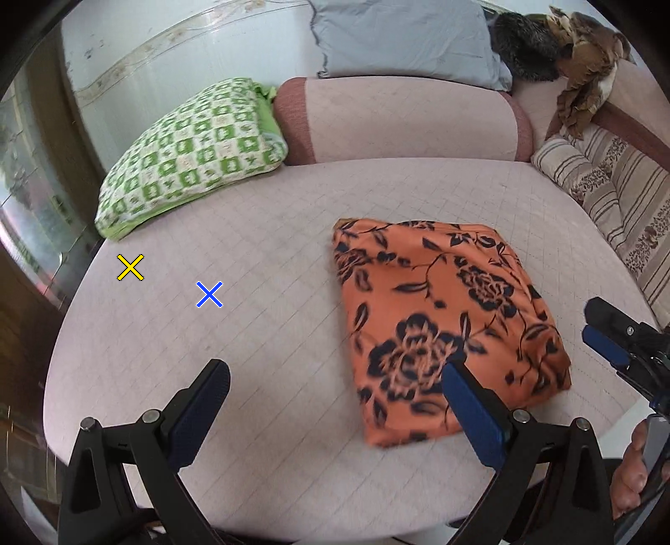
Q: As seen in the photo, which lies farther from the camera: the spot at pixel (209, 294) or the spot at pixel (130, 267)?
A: It would be the spot at pixel (130, 267).
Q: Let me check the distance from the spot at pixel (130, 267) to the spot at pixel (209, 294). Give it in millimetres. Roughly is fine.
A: approx 263 millimetres
